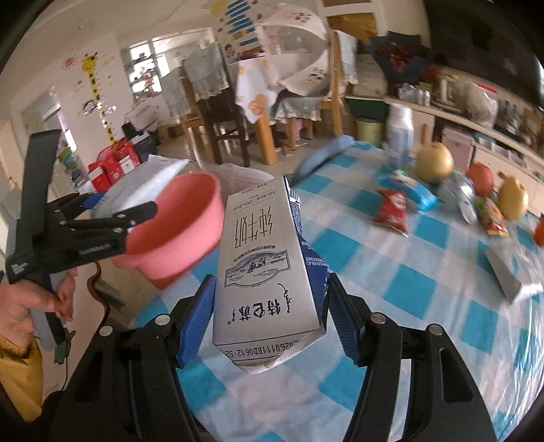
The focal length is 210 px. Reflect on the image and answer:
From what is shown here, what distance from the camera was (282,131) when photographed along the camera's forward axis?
1660 mm

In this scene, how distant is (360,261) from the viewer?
23.1 centimetres

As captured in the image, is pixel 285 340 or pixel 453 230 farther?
pixel 453 230

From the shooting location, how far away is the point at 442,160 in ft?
0.897

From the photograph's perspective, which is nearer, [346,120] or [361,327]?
[361,327]

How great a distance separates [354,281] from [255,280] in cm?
15.0

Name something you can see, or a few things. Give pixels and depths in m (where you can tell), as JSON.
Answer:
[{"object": "milk carton", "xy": [261, 265], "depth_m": 0.112}, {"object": "basin", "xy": [177, 224], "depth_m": 0.420}, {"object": "giraffe height chart", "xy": [99, 91]}]

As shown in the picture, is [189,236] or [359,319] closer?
[359,319]

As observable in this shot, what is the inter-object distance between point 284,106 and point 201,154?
108.3 cm

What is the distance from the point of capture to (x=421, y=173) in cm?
32.1

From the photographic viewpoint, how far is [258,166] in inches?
58.15

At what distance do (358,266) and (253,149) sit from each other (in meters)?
1.658

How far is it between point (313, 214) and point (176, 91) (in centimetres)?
160.8

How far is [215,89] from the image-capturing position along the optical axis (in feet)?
3.461

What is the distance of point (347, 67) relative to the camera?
0.990 meters

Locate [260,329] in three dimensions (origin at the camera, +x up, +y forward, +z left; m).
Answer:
(-0.050, 0.090, 0.006)

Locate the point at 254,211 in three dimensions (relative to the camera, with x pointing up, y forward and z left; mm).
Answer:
(9, 143, 13)

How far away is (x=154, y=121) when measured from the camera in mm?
2498
